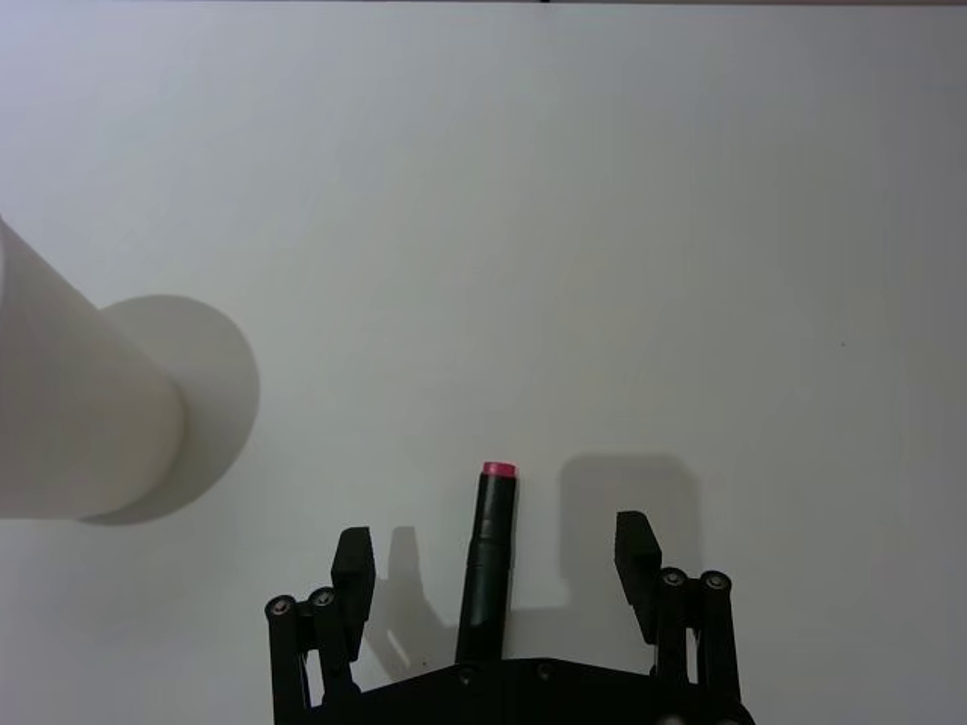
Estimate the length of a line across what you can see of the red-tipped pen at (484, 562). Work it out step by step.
True span ≈ 1.7 cm
Edge pixels: (468, 561), (513, 566)
Span in the image = √((513 − 468)² + (566 − 561)²) = 45 px
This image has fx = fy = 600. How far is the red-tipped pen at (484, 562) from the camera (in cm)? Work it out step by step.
Distance = focal length × true span ÷ span in the image = 600 × 1.7 ÷ 45 = 22.7 cm
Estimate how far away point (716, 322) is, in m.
0.27
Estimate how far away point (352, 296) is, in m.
0.27
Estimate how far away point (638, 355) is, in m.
0.26
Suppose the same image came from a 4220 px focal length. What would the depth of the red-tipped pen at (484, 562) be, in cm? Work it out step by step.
Distance = focal length × true span ÷ span in the image = 4220 × 1.7 ÷ 45 = 159.4 cm
